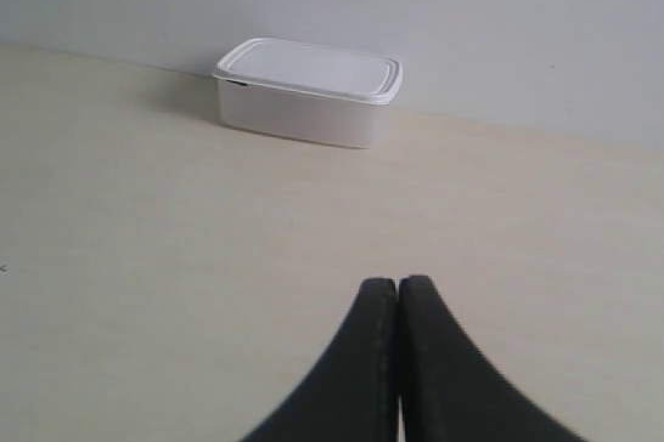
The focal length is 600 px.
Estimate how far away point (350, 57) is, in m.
0.686
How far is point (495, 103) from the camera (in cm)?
70.9
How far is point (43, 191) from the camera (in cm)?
50.1
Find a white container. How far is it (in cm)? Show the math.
Pixel: (282, 88)
Edges: (216, 77), (387, 105)
Apparent size = √((387 − 216)² + (105 − 77)²) = 173 px
Physical size ≈ 17.6 cm
Distance = focal length × physical size ÷ apparent size = 600 × 17.6 ÷ 173 = 61.0 cm
